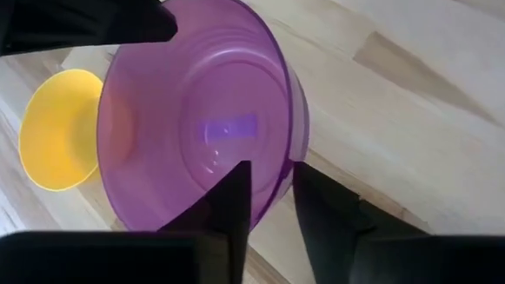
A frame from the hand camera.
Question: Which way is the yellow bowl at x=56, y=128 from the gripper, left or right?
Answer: Hmm, left.

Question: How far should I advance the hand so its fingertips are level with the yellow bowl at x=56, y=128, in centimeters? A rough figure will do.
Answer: The yellow bowl at x=56, y=128 is 20 cm ahead.

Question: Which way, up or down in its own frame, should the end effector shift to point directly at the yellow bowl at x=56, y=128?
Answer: Shift down.

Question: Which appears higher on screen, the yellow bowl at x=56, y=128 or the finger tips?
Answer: In the photo, the yellow bowl at x=56, y=128 appears higher than the finger tips.

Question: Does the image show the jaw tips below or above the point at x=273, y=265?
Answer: The jaw tips appear above the point at x=273, y=265 in the image.

